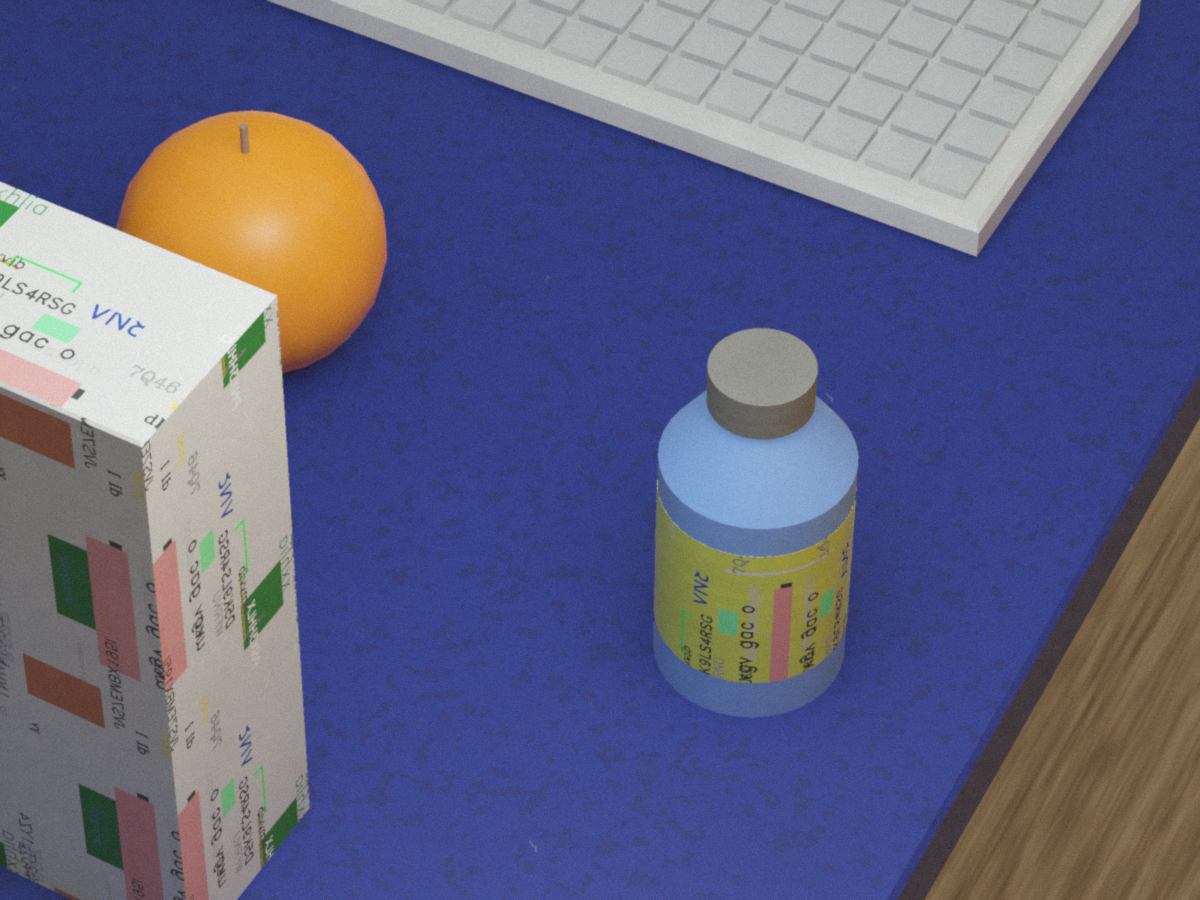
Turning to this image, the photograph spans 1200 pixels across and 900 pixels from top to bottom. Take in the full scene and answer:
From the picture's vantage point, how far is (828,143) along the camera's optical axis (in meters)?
1.378

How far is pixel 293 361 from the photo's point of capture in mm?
1299

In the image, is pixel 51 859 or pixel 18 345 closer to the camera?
pixel 18 345

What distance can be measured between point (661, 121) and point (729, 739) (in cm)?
25.3

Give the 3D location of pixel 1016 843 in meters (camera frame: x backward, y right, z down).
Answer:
(-2.021, 0.196, 0.185)

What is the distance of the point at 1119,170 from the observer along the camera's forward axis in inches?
54.95

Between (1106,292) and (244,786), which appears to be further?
(1106,292)

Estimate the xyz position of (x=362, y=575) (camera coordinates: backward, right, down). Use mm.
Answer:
(-1270, -70, 37)

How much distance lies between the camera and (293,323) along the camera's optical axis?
1284 millimetres

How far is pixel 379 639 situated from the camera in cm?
125.2

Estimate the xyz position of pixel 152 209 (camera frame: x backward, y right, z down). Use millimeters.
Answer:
(-1284, -134, -72)

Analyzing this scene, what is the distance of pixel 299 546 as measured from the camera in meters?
1.277

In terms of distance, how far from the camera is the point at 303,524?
128.4 centimetres

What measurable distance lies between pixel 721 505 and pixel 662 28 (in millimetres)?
286

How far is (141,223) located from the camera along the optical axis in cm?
128.7

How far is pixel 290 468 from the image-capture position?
1300mm

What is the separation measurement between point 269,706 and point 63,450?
13.6 cm

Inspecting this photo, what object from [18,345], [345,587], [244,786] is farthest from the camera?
[345,587]

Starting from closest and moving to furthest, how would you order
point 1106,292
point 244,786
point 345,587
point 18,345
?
point 18,345
point 244,786
point 345,587
point 1106,292

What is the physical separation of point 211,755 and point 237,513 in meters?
0.077

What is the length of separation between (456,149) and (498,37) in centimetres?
4.4

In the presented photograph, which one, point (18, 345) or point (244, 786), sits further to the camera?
point (244, 786)

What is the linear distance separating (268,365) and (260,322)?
0.056 ft
